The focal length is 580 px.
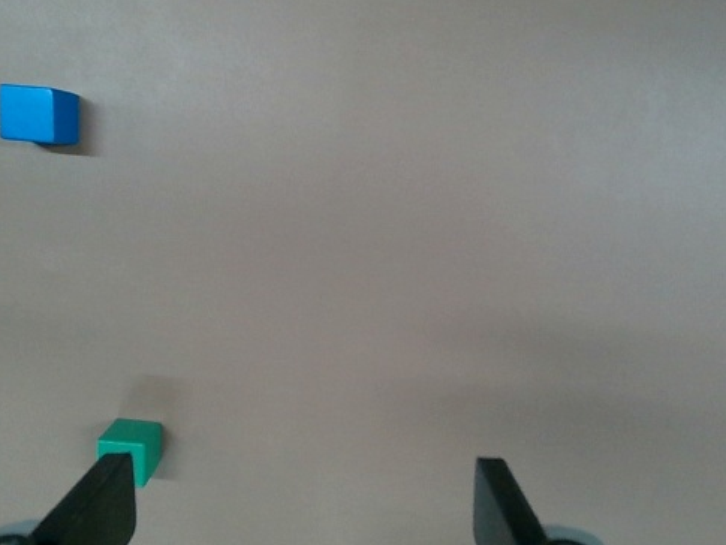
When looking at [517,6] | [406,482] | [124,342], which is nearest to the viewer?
[517,6]

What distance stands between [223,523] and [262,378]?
0.592 feet

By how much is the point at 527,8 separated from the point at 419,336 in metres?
0.342

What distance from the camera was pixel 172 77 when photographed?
0.557m

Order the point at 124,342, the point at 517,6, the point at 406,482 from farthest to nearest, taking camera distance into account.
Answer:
1. the point at 406,482
2. the point at 124,342
3. the point at 517,6

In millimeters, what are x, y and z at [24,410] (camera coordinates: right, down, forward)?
(-368, 151, 620)

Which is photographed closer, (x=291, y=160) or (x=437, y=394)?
(x=291, y=160)

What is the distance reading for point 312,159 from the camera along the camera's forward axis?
576 millimetres

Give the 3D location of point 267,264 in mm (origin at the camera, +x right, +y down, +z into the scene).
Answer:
(-99, -9, 596)

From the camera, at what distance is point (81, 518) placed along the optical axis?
0.119 metres

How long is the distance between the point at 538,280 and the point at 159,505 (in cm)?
48.3

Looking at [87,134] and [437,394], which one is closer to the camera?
[87,134]

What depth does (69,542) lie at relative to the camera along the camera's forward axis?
11.5 cm

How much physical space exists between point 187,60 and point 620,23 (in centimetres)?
42.1

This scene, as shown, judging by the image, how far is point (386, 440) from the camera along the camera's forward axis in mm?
637

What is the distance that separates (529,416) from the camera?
63.6cm

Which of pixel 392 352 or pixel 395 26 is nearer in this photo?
pixel 395 26

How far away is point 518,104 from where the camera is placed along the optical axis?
0.570 metres

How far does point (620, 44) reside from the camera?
56.1 centimetres

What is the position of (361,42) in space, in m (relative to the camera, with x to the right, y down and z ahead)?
(-0.001, -0.223, 0.555)

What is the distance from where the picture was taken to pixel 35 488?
0.638 m

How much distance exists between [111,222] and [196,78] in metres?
0.169

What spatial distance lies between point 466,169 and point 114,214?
1.179 ft
